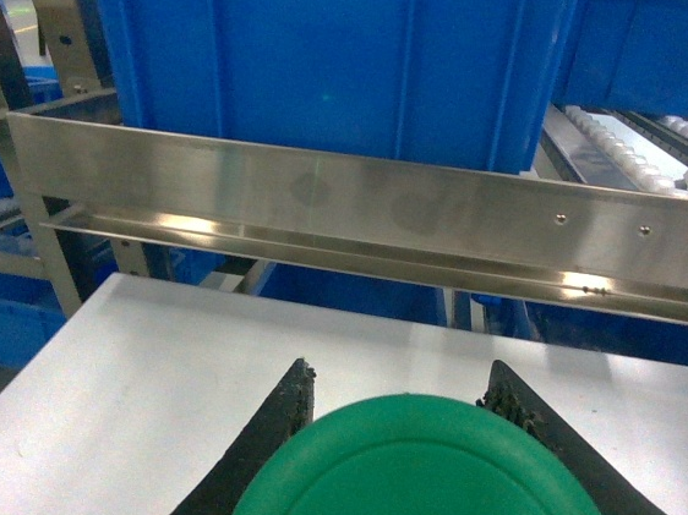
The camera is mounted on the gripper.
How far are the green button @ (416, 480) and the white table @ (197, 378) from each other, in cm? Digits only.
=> 39.3
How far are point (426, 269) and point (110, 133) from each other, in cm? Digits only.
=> 27.9
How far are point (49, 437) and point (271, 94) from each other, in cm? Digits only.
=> 31.3
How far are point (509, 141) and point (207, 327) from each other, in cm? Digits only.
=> 31.7
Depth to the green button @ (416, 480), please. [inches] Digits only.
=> 2.5
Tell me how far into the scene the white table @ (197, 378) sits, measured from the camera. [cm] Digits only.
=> 42.4
